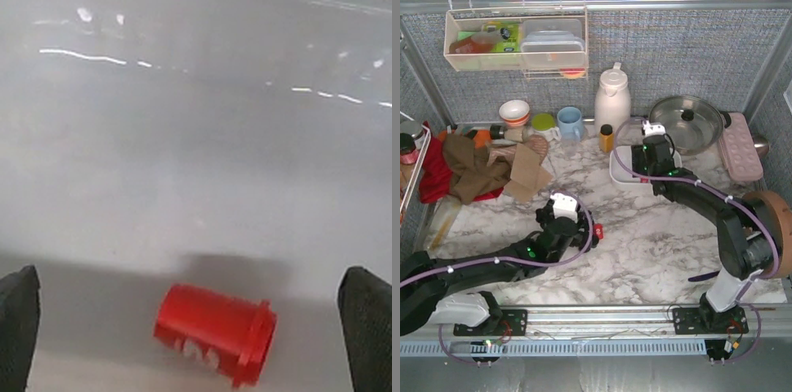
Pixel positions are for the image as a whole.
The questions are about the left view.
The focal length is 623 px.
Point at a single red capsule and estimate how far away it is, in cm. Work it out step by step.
Position in the image: (215, 334)
Opposite edges: (157, 319), (268, 349)
Apparent size = sqrt((268 - 157)^2 + (349 - 319)^2) = 115 px
Real size ≈ 4.4 cm
Distance from the camera = focal length * real size / apparent size = 623 * 4.4 / 115 = 23.8 cm
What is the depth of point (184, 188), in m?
0.270
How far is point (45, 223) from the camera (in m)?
0.266
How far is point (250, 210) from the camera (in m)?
0.270
